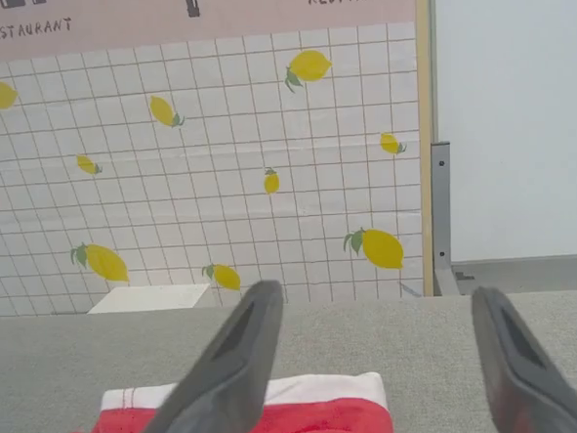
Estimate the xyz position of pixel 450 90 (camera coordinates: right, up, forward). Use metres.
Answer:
(0.334, 0.259, 0.973)

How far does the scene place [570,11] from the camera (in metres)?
0.878

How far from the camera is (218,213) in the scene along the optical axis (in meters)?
0.999

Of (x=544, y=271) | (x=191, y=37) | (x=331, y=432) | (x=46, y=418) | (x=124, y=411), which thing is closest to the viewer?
(x=331, y=432)

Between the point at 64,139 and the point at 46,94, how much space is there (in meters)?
0.086

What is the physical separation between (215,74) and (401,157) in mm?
367

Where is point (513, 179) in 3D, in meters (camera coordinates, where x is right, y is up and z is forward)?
(0.492, 0.082, 1.006)

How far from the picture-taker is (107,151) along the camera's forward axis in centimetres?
99.9

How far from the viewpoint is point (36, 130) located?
1.011m

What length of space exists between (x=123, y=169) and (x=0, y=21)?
32.4cm

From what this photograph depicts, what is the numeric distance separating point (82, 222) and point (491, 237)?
89.3 cm

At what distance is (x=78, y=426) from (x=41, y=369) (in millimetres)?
107

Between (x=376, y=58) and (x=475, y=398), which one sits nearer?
(x=475, y=398)

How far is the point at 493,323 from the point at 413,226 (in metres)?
0.855

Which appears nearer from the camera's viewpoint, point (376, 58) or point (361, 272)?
point (376, 58)

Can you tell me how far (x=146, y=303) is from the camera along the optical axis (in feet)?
3.353

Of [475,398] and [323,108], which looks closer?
[475,398]

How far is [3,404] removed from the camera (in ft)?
1.267

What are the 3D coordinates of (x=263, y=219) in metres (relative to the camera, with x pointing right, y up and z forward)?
(-0.048, -0.008, 0.983)

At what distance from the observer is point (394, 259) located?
95.0 cm

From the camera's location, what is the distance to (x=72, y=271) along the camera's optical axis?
3.675ft

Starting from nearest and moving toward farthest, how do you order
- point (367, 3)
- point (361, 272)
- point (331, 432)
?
point (331, 432), point (367, 3), point (361, 272)

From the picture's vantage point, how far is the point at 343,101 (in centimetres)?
87.3
